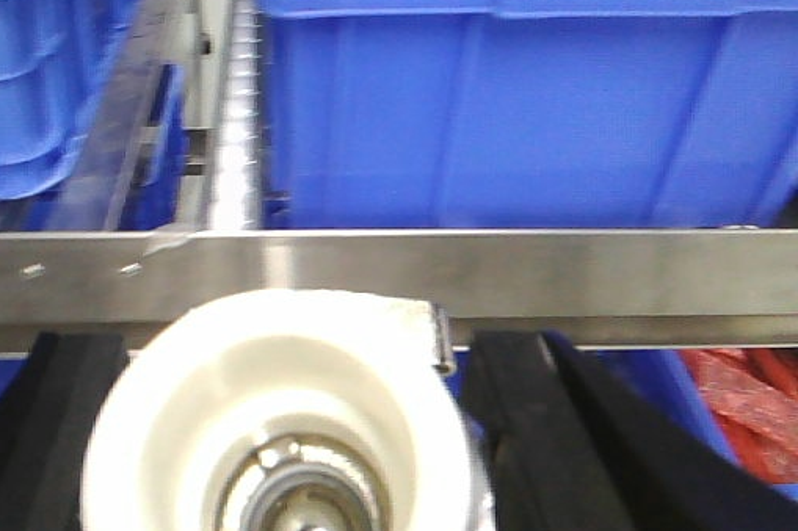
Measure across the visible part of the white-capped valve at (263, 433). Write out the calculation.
Actual size ≈ 4.7 cm
Opposite edges: (91, 433), (467, 433)
Apparent size = 467 - 91 = 376 px
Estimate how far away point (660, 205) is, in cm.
48.2
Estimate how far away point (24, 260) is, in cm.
46.5
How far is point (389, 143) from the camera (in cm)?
44.4
